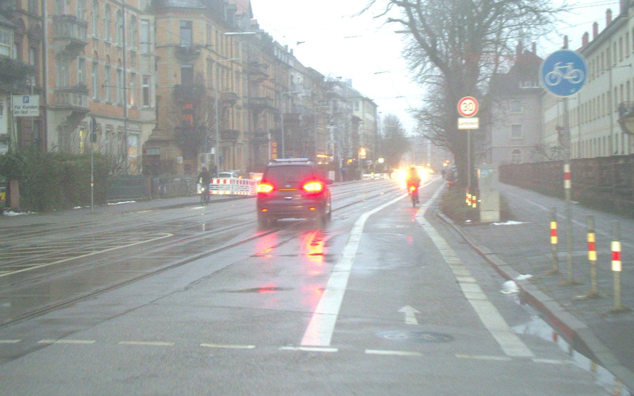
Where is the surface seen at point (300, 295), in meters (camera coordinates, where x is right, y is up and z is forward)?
(-0.19, -1.16, 13.61)

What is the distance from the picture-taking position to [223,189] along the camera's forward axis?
68.9 m

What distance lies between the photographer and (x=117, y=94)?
72.4 m

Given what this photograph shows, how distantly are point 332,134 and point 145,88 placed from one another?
4602cm

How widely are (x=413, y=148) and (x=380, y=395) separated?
1024 inches

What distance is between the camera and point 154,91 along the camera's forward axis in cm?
7932

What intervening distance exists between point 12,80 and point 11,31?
2.12 metres

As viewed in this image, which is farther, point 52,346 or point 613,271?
point 613,271

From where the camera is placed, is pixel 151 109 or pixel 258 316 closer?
pixel 258 316

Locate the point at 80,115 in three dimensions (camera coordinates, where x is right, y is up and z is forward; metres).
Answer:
(-13.31, 4.61, 64.18)

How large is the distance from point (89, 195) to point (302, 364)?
129 ft

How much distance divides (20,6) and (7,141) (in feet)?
46.6

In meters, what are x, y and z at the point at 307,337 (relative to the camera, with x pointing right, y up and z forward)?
(-0.09, -1.27, 10.40)

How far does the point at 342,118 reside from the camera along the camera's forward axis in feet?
111

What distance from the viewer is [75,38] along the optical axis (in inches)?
2435

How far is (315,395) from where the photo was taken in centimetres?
789

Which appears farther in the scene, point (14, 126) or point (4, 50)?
point (4, 50)

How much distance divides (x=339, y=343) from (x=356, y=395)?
2.29m

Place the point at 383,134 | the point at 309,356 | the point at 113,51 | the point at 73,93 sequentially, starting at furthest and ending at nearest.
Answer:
the point at 113,51 > the point at 73,93 > the point at 383,134 > the point at 309,356

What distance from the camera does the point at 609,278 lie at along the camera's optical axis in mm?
12766

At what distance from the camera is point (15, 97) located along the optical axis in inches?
1624

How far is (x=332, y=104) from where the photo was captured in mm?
33654

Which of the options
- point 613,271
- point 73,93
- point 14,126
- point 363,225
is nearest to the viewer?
point 613,271
